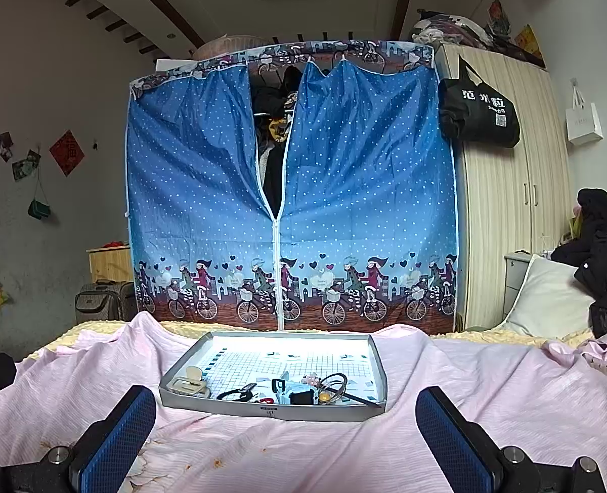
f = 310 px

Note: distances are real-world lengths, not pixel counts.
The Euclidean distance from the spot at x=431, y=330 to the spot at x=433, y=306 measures 0.4 feet.
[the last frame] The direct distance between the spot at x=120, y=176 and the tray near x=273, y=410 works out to 10.5 feet.
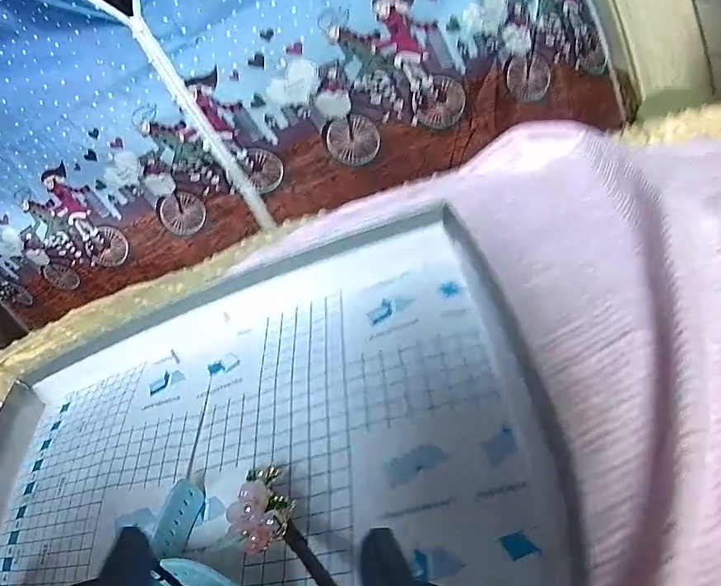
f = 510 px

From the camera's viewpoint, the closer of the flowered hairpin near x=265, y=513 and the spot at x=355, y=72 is the flowered hairpin near x=265, y=513.
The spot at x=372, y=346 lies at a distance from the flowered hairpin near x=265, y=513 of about 0.4 feet.
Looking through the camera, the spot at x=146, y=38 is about 2.5 feet away.
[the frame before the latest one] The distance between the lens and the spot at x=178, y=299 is 4.5 feet.
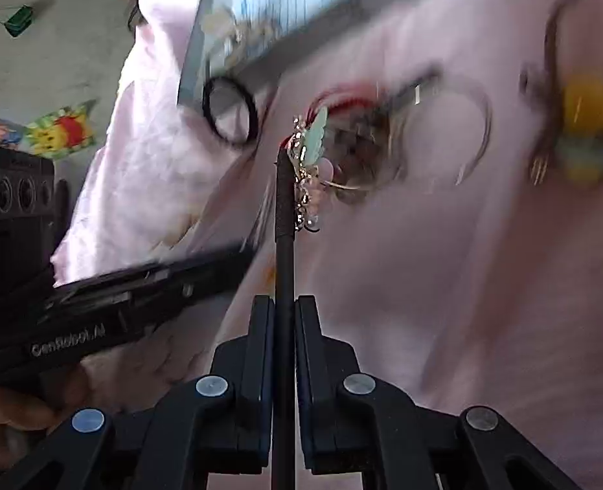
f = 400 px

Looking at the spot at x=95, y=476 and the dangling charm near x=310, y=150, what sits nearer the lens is the spot at x=95, y=476.
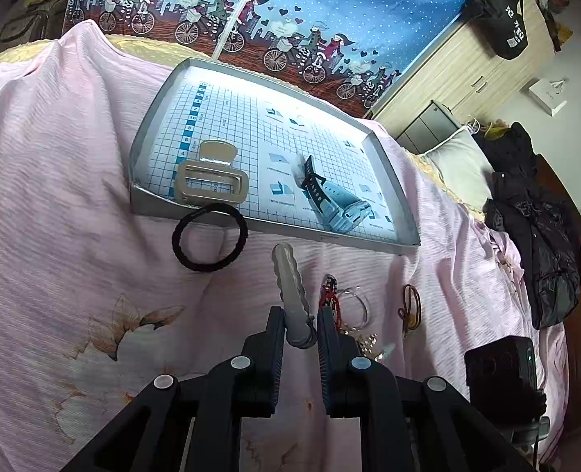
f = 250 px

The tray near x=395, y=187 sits 1.2 feet from the camera.
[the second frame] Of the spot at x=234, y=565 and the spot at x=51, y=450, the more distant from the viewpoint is the spot at x=51, y=450.
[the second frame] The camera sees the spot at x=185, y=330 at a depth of 1.1 feet.
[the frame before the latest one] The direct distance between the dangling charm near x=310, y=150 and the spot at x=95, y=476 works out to 0.4 feet.
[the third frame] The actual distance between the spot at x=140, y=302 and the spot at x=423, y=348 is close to 0.4 feet.
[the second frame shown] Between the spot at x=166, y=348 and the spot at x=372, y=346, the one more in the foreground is the spot at x=372, y=346.
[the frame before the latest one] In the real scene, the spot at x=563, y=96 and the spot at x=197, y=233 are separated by 0.8 feet, point to point.
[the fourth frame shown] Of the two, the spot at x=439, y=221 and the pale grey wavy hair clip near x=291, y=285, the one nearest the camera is the pale grey wavy hair clip near x=291, y=285.
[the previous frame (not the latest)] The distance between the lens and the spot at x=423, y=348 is 0.4 feet.
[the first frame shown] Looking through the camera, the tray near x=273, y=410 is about 1.3 feet away.
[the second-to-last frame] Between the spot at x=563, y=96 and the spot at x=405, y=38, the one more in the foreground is the spot at x=563, y=96.
